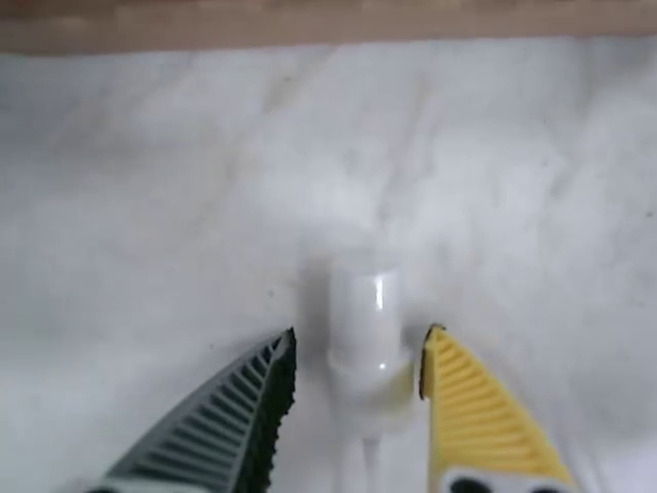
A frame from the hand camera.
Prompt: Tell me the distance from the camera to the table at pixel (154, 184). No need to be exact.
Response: 123 mm

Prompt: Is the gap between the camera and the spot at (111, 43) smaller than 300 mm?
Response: yes

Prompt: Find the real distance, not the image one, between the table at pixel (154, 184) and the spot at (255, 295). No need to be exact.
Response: 41 mm

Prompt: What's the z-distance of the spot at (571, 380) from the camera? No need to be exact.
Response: 152 mm

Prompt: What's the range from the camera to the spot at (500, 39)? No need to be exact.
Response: 120 mm

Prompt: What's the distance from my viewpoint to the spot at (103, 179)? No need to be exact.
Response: 122 mm

